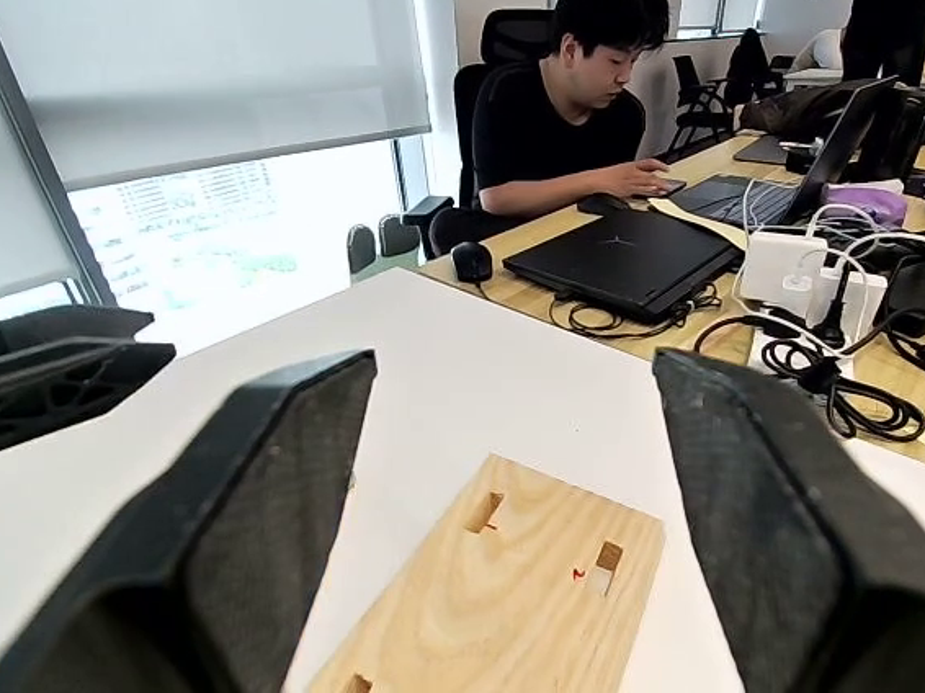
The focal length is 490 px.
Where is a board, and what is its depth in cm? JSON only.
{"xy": [500, 613], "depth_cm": 26.1}
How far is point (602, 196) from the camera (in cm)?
90.0
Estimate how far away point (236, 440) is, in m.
0.064
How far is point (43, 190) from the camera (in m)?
1.104
